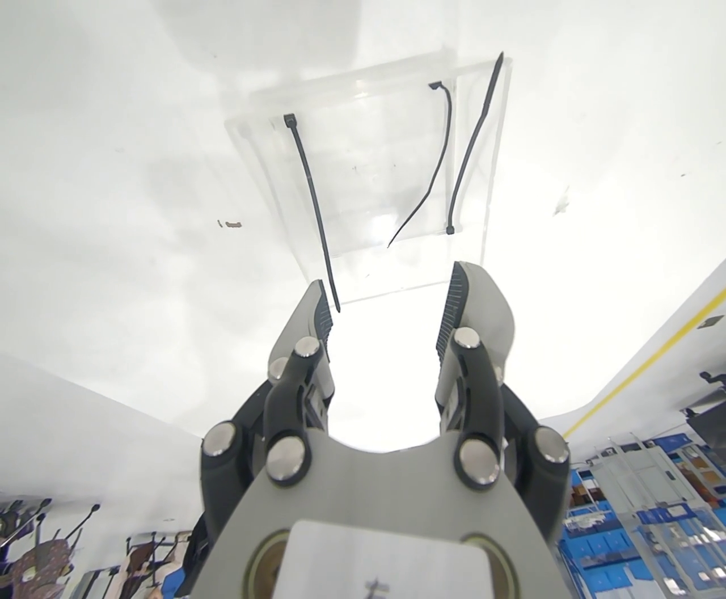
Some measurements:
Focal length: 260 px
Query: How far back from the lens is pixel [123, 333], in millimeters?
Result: about 187 mm
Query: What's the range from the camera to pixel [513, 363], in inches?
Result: about 12.1 in
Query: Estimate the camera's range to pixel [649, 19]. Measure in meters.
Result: about 0.108 m
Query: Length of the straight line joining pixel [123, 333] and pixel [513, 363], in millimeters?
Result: about 375 mm
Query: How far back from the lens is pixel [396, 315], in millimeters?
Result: about 217 mm
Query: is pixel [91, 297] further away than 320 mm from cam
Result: no
